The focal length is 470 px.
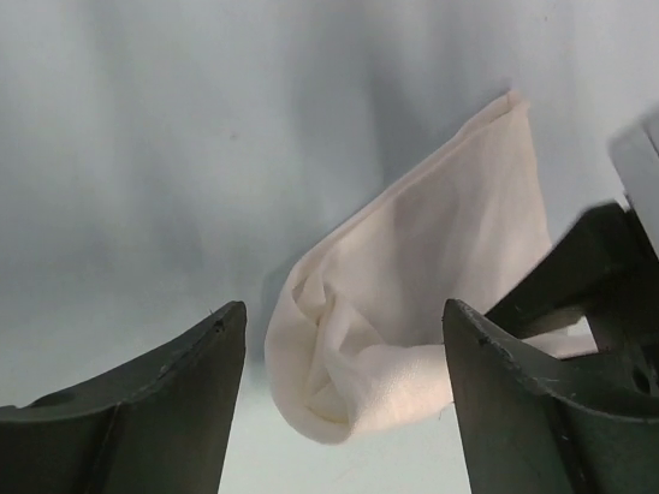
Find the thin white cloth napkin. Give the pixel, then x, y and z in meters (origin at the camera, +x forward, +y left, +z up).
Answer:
(441, 266), at (0.243, -0.059, -0.010)

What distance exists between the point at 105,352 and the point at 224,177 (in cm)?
6.9

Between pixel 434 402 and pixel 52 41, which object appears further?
pixel 434 402

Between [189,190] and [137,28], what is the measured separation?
0.05 meters

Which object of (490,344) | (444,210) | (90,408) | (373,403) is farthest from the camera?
(444,210)

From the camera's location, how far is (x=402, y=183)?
0.22 metres

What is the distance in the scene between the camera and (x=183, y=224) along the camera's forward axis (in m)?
0.16

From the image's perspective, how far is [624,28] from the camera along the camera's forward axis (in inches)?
12.94

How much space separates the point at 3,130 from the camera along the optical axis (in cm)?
12.8

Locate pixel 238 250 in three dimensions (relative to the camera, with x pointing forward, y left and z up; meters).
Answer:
(0.173, 0.033, -0.001)

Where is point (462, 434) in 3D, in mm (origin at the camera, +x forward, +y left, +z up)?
(125, -36, -51)

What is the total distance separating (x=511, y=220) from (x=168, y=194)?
0.20m

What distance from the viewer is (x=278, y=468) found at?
197 mm

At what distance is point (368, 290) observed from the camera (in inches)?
8.43

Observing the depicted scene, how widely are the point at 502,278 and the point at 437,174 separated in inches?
3.42

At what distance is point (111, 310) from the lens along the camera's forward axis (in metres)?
0.15

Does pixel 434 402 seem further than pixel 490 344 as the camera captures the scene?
Yes

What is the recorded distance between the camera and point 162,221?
6.13 inches
